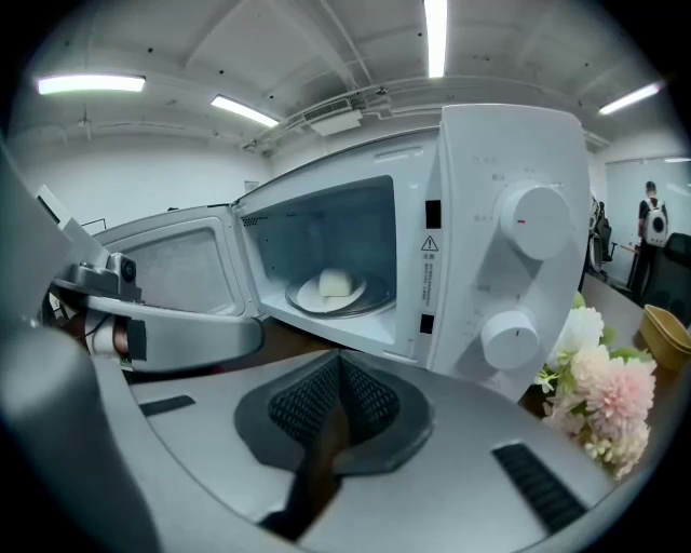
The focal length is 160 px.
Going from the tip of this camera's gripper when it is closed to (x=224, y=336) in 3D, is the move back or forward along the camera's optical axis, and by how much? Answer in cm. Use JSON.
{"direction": "back", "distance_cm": 2.1}

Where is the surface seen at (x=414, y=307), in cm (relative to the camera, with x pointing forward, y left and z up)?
(15.3, -6.9, -3.4)

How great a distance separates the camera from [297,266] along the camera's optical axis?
427 mm

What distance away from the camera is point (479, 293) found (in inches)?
3.51

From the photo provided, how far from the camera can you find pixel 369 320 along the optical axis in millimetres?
236

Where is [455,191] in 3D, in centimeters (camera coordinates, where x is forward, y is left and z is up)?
(8.2, -6.7, 4.9)

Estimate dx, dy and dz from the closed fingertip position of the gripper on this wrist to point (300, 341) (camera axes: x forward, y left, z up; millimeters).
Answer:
(161, 69, -67)

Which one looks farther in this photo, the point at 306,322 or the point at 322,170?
the point at 306,322

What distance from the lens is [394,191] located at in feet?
0.423

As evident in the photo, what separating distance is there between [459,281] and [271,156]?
5.241 metres

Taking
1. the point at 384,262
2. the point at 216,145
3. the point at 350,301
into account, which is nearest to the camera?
the point at 350,301

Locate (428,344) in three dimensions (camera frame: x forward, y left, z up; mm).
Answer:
(156, -90, -77)

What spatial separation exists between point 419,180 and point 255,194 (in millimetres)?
234

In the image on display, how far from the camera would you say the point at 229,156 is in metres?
2.642

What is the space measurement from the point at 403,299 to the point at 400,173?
0.117 m

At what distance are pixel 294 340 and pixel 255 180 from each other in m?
4.291

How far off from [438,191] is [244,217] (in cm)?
31.3

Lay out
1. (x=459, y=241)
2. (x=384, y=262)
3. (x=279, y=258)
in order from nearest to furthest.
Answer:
(x=459, y=241) < (x=279, y=258) < (x=384, y=262)

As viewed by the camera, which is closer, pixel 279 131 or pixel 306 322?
pixel 306 322

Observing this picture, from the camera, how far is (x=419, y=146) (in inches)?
4.09

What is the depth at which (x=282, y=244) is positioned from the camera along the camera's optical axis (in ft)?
1.240

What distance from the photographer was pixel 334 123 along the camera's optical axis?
8.310 ft

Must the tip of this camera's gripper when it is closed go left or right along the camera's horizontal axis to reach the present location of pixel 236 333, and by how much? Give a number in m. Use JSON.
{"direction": "left", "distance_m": 0.063}

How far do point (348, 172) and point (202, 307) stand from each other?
33.1cm

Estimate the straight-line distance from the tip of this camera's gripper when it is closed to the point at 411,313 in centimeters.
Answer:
9.1

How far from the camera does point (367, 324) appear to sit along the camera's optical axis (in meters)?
0.227
